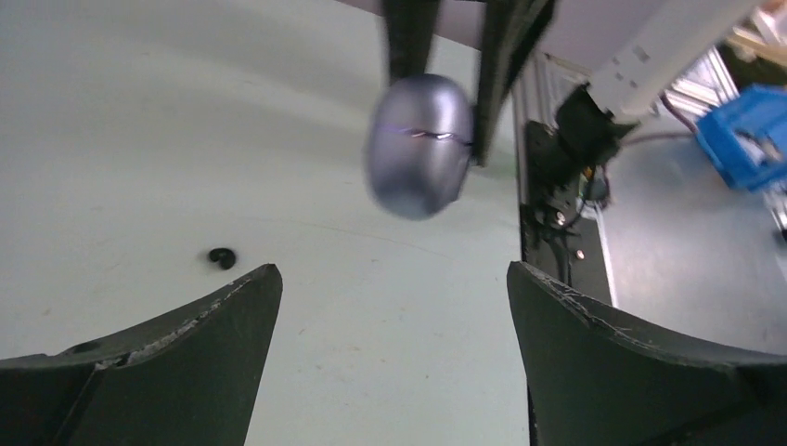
How far is the black earbud beyond where the jaws currently end, along the gripper axis? Answer in a sentence. -> The fingertips would draw even with the black earbud after a forward move of 148 millimeters.
Lateral offset, tool tip to the black earbud? Answer in a sentence. -> The left/right displacement of the black earbud relative to the tool tip is 170 millimeters to the left.
